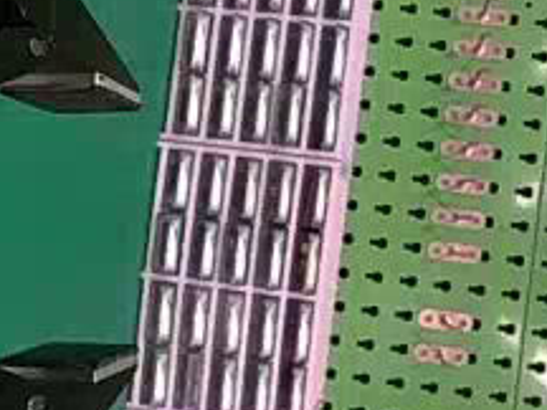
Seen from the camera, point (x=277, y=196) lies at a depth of 26.0 inches.
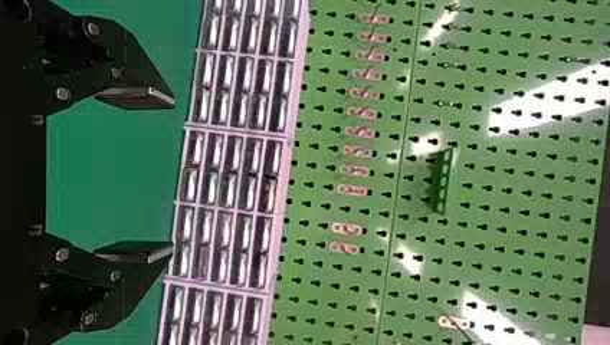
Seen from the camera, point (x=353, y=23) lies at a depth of 31.5 inches.
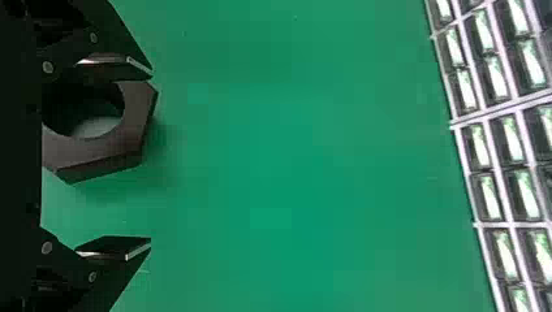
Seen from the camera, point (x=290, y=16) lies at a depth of 13.6 inches.
